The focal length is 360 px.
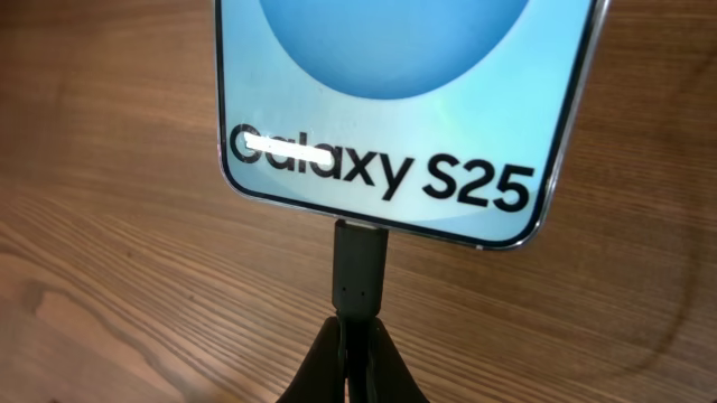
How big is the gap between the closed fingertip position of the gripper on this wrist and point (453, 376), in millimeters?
210

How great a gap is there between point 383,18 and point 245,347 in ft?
1.107

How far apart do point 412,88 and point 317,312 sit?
0.279m

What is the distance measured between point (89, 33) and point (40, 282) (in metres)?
0.334

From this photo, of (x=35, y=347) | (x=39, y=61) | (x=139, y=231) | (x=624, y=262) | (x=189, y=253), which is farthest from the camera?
(x=39, y=61)

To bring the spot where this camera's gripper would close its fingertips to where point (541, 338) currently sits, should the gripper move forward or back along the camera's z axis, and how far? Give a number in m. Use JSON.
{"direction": "forward", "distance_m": 0.156}

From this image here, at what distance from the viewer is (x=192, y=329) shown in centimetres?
36.0

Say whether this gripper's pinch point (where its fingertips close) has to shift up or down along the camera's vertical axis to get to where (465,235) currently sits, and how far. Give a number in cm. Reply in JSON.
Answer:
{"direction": "up", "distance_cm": 2.8}

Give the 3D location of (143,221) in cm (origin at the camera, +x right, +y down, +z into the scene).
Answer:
(-23.5, 2.3, 40.3)

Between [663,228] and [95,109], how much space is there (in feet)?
1.944

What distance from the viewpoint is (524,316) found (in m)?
0.256

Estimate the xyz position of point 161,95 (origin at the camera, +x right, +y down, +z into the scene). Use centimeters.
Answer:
(-22.3, -12.2, 41.8)

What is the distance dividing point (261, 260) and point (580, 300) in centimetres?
25.9

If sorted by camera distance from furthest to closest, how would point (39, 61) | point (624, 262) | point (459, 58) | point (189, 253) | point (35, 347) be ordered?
point (39, 61) > point (35, 347) > point (189, 253) > point (624, 262) > point (459, 58)

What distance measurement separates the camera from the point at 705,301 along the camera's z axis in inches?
8.71

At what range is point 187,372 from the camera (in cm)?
35.6

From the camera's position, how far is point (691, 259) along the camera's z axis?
0.742ft

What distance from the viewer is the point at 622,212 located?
0.796 ft

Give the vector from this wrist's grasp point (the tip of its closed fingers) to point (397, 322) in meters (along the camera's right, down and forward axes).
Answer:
(0.034, 0.062, 0.193)

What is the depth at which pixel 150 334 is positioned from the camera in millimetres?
379

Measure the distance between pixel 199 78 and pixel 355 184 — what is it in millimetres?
393

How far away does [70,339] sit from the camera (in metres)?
0.423

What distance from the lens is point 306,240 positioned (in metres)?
0.326

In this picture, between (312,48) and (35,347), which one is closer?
(312,48)

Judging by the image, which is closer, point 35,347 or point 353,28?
point 353,28

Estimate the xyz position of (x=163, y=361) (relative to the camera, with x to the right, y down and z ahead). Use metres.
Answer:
(-0.196, 0.164, 0.369)

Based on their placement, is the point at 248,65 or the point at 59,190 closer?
the point at 248,65
